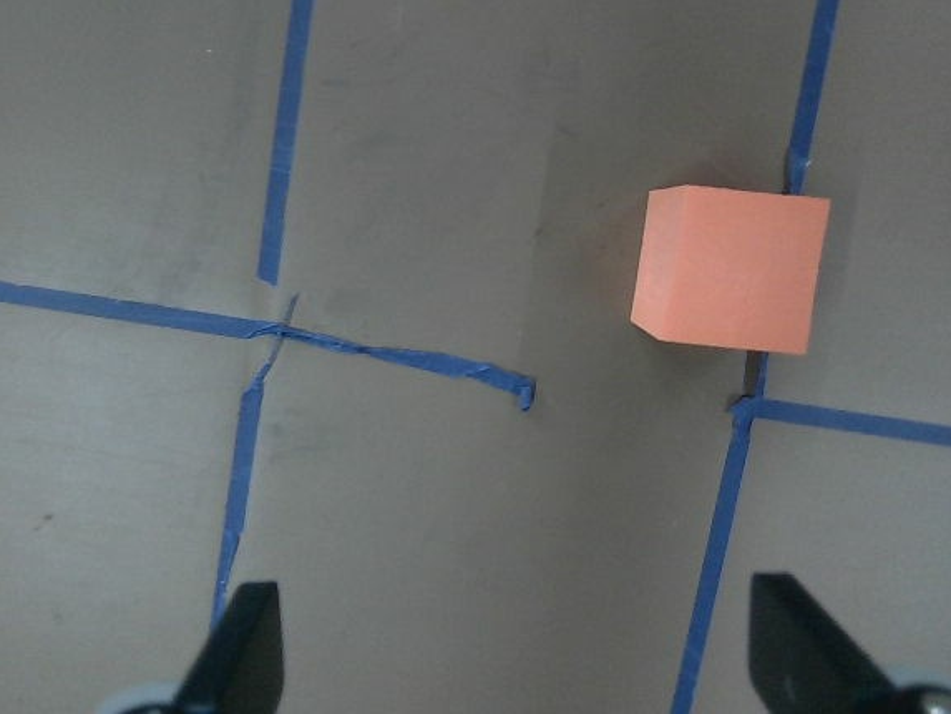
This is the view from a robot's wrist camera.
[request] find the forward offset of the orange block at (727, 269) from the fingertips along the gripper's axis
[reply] Roughly 151 millimetres.
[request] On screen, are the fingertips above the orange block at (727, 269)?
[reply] No.
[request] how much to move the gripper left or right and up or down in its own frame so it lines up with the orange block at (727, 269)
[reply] Right 95 millimetres; up 62 millimetres.
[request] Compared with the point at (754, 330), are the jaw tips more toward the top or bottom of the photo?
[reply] Bottom.
